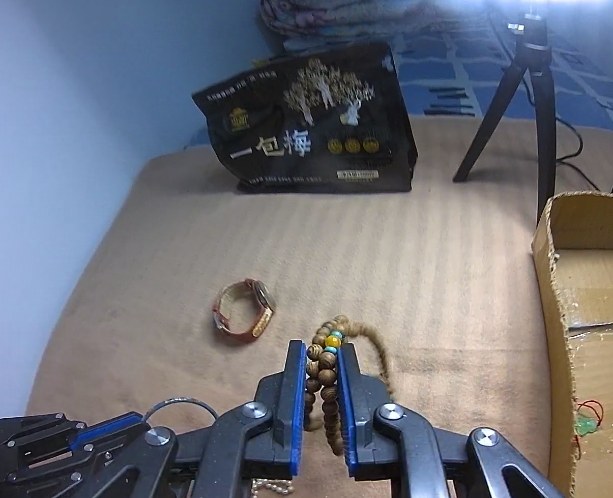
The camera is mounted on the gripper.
(1) Quick one: depth of pixel column 479, row 48?
Solution: 22.7 inches
(2) distance pixel column 563, row 284 and pixel column 311, row 199
Solution: 11.1 inches
(3) How far off is pixel column 59, row 308 from whoever took this picture?
Solution: 16.7 inches
(4) Pick the nearer of pixel column 87, row 96 and pixel column 563, row 284.
Solution: Pixel column 563, row 284
